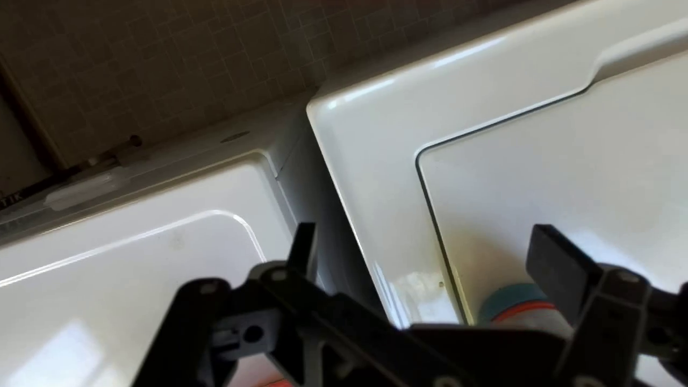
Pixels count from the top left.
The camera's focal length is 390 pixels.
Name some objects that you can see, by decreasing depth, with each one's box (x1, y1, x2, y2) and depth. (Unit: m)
- clear plastic object: [44, 166, 130, 211], 0.603 m
- white top-load washing machine: [0, 94, 376, 387], 0.433 m
- white top-load washing machine: [308, 0, 688, 326], 0.394 m

